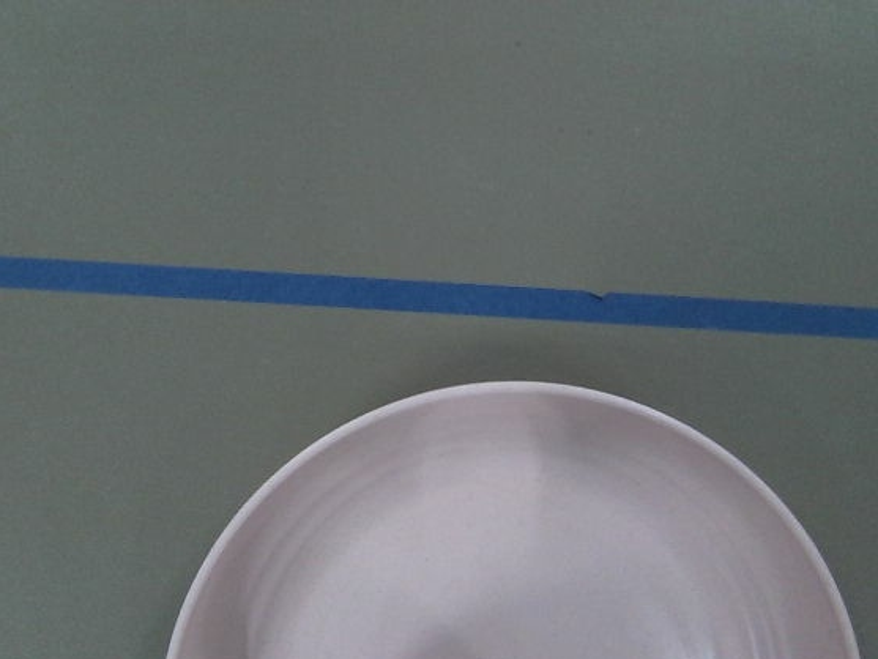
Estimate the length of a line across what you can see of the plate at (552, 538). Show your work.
True size ≈ 17.8 cm
Edge pixels: (200, 569), (826, 569)
Size in the image = 826 − 200 = 626 px
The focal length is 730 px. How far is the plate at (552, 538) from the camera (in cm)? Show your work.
Depth = focal length × true size / size in the image = 730 × 17.8 / 626 = 20.8 cm
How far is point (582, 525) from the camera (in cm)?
23.0
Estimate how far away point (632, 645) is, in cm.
23.0
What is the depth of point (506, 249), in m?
0.234
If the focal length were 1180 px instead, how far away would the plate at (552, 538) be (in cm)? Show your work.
Depth = focal length × true size / size in the image = 1180 × 17.8 / 626 = 33.6 cm
